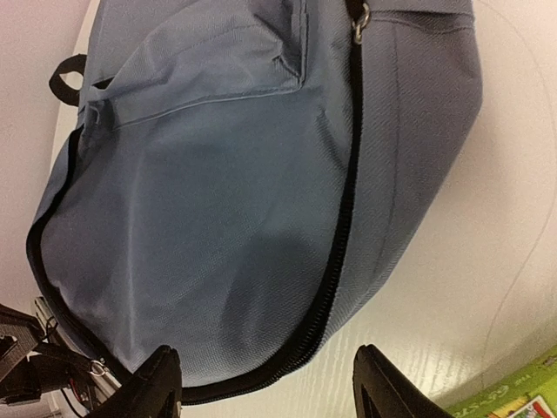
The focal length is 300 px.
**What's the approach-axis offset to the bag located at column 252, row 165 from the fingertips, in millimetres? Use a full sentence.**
Counting only the direction the gripper points, the bag located at column 252, row 165 is ahead of the jaw tips by 86 mm.

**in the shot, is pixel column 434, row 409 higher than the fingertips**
No.

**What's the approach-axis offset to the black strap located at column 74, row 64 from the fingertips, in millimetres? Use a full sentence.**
Counting only the direction the gripper points, the black strap located at column 74, row 64 is ahead of the jaw tips by 304 mm.

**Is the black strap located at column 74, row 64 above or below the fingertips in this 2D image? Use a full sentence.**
The black strap located at column 74, row 64 appears above the fingertips in the 2D image.

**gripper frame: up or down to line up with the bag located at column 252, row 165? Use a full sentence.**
For pointing at the bag located at column 252, row 165, the required vertical shift in the gripper frame is up.

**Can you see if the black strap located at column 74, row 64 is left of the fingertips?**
yes

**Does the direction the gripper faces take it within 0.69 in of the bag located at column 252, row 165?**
no

